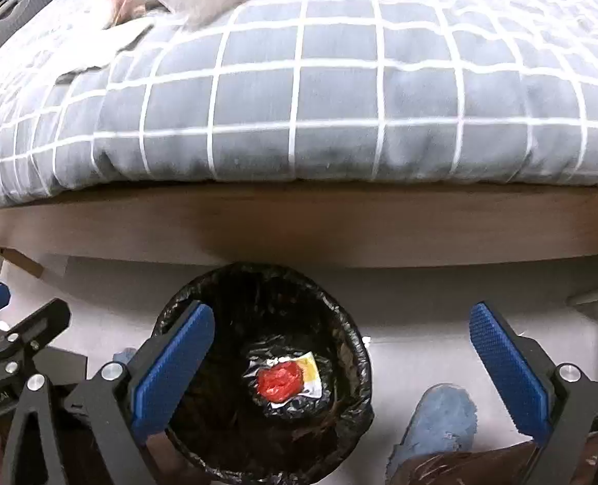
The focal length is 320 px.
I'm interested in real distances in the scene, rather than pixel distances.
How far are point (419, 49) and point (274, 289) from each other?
327 mm

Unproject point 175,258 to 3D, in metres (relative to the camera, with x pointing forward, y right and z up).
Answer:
(0.397, -0.164, -0.023)

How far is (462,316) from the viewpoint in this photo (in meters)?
0.56

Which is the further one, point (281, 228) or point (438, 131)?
point (281, 228)

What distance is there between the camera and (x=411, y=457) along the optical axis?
425 millimetres

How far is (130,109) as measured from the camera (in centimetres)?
17.7

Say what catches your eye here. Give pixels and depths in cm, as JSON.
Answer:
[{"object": "bin", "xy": [260, 270], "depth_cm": 38.4}, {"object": "red wrapper", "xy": [280, 379], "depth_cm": 53.7}]

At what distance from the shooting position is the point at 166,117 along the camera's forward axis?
6.88 inches

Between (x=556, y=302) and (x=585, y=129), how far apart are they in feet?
1.91

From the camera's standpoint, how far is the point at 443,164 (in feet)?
0.56

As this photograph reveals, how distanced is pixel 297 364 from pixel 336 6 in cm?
53.5

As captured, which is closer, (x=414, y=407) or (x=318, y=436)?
(x=318, y=436)

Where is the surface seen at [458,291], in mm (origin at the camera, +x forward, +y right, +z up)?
(579, 319, -104)

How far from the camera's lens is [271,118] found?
0.17 m

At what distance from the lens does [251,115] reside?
16.8 cm

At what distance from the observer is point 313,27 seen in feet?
0.54

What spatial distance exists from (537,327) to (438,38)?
631 millimetres
